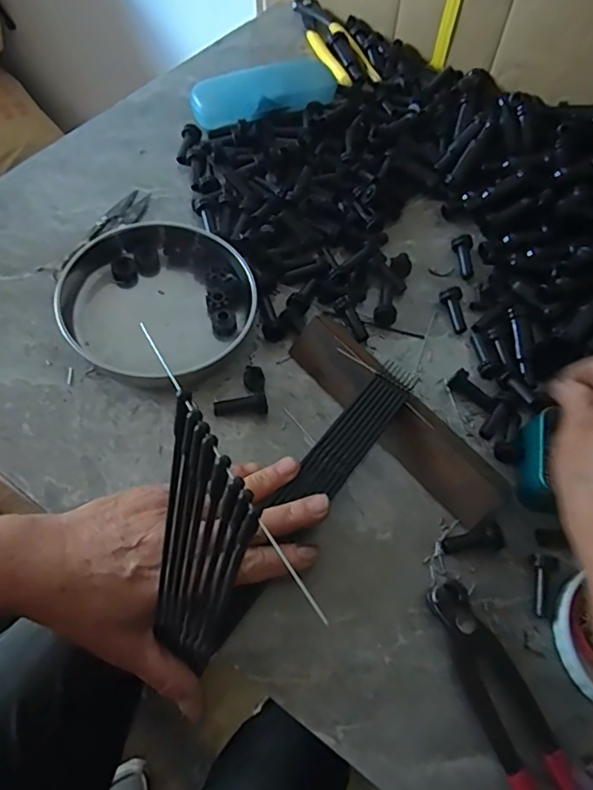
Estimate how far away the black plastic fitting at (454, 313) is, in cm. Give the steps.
Edge pixels: (448, 287), (460, 334)
Actual size ≈ 4.0 cm
Size in pixels = sqrt((460 - 448)^2 + (334 - 287)^2) = 49 px
Focal length ≈ 520 px
Distance = focal length * actual size / size in pixels = 520 * 4.0 / 49 = 42.4 cm
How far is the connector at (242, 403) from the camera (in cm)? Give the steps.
Edge pixels: (213, 404), (267, 404)
Actual size ≈ 4.0 cm
Size in pixels = 267 - 213 = 54 px
Distance = focal length * actual size / size in pixels = 520 * 4.0 / 54 = 38.5 cm
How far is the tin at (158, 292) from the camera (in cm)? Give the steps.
Edge pixels: (53, 304), (257, 304)
Actual size ≈ 15.7 cm
Size in pixels = 257 - 53 = 204 px
Distance = focal length * actual size / size in pixels = 520 * 15.7 / 204 = 40.0 cm
